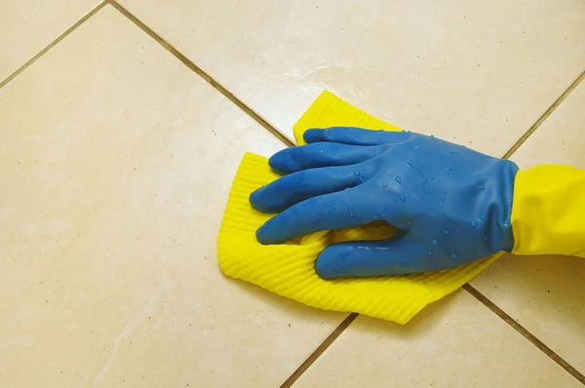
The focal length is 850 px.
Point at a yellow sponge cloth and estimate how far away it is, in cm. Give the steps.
Position in the image: (305, 250)
Edge pixels: (233, 183), (422, 306)
Span in pixels = √((422 − 233)² + (306 − 183)²) = 225 px
Actual span ≈ 16.5 cm
Depth = focal length × actual span ÷ span in pixels = 850 × 16.5 ÷ 225 = 62.3 cm
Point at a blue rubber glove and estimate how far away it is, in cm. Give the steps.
Position in the image: (392, 193)
Edge pixels: (252, 193), (511, 209)
Span in pixels = √((511 − 252)² + (209 − 193)²) = 259 px
Actual span ≈ 18.4 cm
Depth = focal length × actual span ÷ span in pixels = 850 × 18.4 ÷ 259 = 60.4 cm
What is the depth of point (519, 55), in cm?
70.6
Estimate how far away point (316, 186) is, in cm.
61.8
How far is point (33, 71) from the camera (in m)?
0.724
